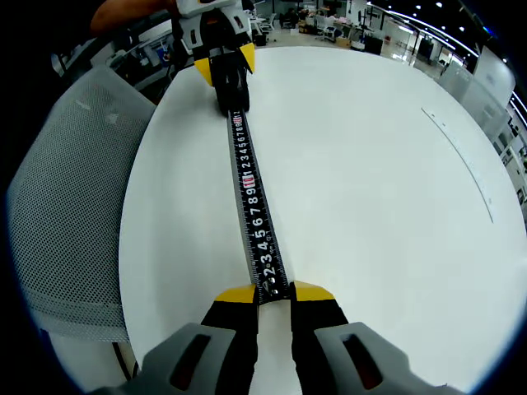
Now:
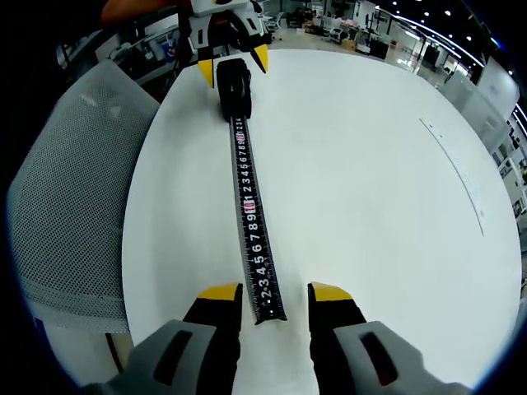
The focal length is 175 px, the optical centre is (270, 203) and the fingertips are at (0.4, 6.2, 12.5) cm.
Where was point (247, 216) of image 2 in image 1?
[250, 210]
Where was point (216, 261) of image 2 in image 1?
[218, 263]
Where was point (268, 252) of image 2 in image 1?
[276, 249]
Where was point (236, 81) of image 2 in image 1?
[232, 73]
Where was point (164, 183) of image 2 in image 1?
[161, 182]
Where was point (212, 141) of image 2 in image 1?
[210, 139]
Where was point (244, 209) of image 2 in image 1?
[246, 204]
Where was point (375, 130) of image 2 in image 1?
[375, 121]
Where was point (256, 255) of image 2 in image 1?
[263, 254]
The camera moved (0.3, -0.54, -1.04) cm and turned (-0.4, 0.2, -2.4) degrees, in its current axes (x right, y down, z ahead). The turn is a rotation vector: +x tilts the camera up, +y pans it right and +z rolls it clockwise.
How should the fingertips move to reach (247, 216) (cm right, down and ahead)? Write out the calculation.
Match in image 1: (250, 210)
Lens distortion: small
With the camera's turn undone = (250, 210) rotated by (0.4, -0.2, 2.4) degrees = (249, 208)
Disparity in y = 208 - 216 = -8 px, too small to triangulate
Estimated depth ≈ 16.1 cm
Right of the camera = (x - centre x) · depth / focal length = (247 - 270) · 16.1 / 175 = -2.1 cm
Down from the camera = (y - centre y) · depth / focal length = (216 - 203) · 16.1 / 175 = 1.2 cm
Offset = (right, down, depth) - fingertips = (-2.1, 1.2, 16.1) - (0.4, 6.2, 12.5) = (-2.5, -5.0, 3.6) cm
Between the fingers? no
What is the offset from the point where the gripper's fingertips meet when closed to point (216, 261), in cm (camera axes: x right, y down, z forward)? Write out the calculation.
Match in image 1: (218, 263)
Lens distortion: small
With the camera's turn undone = (218, 263) rotated by (0.4, -0.2, 2.4) degrees = (215, 259)
Disparity in y = 259 - 261 = -2 px, too small to triangulate
Estimated depth ≈ 15.4 cm
Right of the camera ≈ -5.2 cm
Down from the camera ≈ 5.5 cm
Offset = (right, down, depth) - fingertips = (-5.2, 5.5, 15.4) - (0.4, 6.2, 12.5) = (-5.6, -0.7, 2.9) cm
Between the fingers? no
